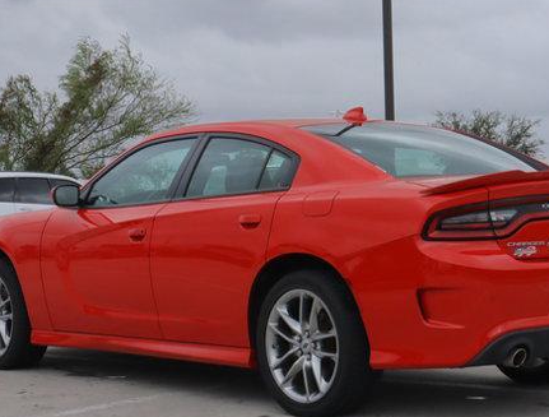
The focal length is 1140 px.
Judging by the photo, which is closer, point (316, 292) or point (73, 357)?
point (316, 292)

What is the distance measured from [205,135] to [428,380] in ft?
6.78

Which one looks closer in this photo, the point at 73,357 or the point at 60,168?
the point at 73,357

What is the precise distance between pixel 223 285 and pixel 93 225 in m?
1.31

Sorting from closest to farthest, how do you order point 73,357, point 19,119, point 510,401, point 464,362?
point 464,362
point 510,401
point 73,357
point 19,119

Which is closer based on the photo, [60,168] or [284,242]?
[284,242]

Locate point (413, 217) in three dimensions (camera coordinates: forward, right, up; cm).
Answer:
(537, 66, -4)

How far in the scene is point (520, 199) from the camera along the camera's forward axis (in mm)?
5432

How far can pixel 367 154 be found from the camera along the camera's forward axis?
237 inches

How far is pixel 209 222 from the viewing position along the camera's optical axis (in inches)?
251

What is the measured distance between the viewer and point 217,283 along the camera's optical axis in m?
6.29

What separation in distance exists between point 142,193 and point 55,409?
146 centimetres

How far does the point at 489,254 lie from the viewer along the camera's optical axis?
5.30 metres

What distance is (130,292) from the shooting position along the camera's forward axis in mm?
6873

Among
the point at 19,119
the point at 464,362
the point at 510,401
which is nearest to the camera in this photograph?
the point at 464,362

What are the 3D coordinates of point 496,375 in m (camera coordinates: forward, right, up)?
(7.30, 1.43, -1.08)

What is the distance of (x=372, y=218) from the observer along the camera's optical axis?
552 cm

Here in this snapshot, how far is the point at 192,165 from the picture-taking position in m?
6.80

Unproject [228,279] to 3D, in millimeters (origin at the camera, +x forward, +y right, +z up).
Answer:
(6212, -250, -390)

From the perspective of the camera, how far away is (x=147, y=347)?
6813 mm

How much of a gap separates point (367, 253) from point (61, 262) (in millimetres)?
2643

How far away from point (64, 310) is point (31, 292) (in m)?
0.41

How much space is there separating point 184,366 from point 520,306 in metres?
3.28
